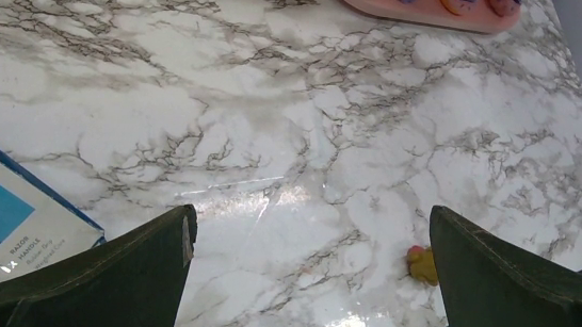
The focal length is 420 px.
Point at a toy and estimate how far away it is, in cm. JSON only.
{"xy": [419, 258], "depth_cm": 41.7}
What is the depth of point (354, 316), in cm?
38.8
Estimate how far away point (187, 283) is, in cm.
32.2
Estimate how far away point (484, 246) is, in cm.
10.2
